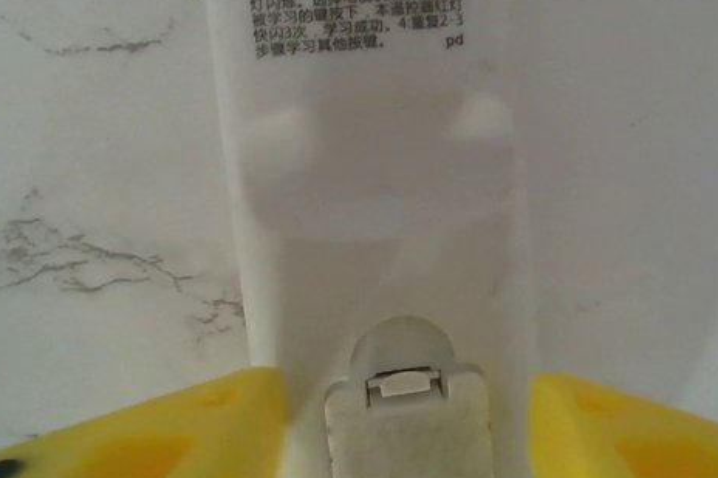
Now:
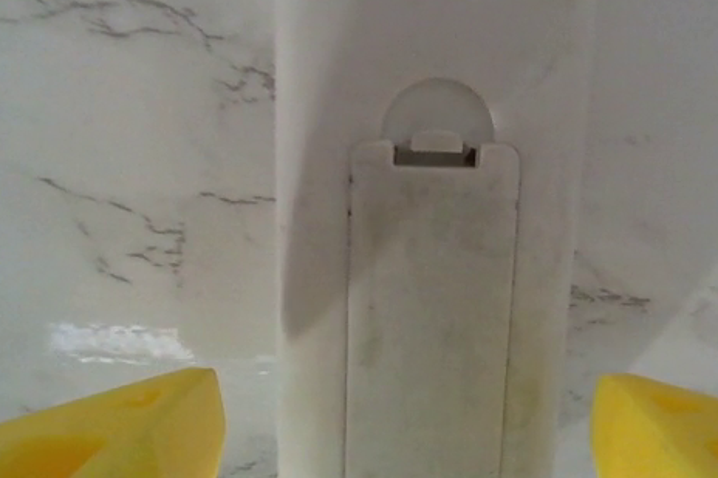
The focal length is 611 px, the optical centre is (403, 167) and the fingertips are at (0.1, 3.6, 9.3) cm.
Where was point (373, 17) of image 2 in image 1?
[329, 271]
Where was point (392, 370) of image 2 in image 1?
out of view
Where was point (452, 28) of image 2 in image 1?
[402, 270]
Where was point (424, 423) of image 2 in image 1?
out of view
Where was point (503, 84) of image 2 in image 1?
[456, 311]
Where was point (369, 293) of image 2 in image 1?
out of view
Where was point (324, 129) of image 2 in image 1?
[297, 381]
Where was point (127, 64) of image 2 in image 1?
[102, 315]
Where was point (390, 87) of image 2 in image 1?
[353, 333]
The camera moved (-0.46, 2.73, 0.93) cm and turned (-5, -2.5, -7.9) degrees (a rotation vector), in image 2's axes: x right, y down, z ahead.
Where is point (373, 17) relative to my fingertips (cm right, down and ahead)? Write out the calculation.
In image 1: (329, 271)
Lens distortion: small
Without the rotation = (329, 271) rotated by (5, 2.5, 7.9) degrees = (347, 207)
Parallax in y = 207 - 17 = 190 px
Pixels from centre = 207 - 167 = 40 px
Depth = (focal length * move down - pixels from centre * move ahead) / parallax = (611 * 2.73 - 40 * 0.93) / 190 = (1668.03 - 37.2) / 190 = 1630.83 / 190 = 8.6 cm
Right of the camera = (x - centre x) * depth / focal length = (373 - 403) * 8.6 / 611 = -0.4 cm
Down from the camera = (y - centre y) * depth / focal length = (17 - 167) * 8.6 / 611 = -2.1 cm
Offset = (right, down, depth) - fingertips = (-0.4, -2.1, 8.6) - (0.1, 3.6, 9.3) = (-0.5, -5.7, -0.7) cm
Between the fingers? no
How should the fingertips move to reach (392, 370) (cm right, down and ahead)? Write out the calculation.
In image 1: out of view, so can't triangulate
Estimated depth ≈ 9.3 cm
Right of the camera = (x - centre x) * depth / focal length = (392 - 403) * 9.3 / 611 = -0.2 cm
Down from the camera = (y - centre y) * depth / focal length = (370 - 167) * 9.3 / 611 = 3.1 cm
Offset = (right, down, depth) - fingertips = (-0.2, 3.1, 9.3) - (0.1, 3.6, 9.3) = (-0.3, -0.5, 0.0) cm
Between the fingers? yes
